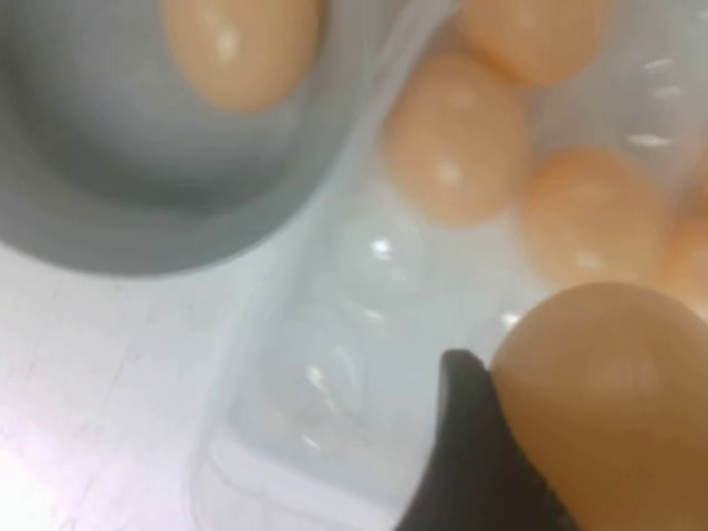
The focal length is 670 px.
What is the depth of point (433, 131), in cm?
21.3
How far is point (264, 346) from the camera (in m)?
0.24
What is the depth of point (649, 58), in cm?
25.3
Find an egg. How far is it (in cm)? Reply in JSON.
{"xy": [456, 137], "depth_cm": 21.1}
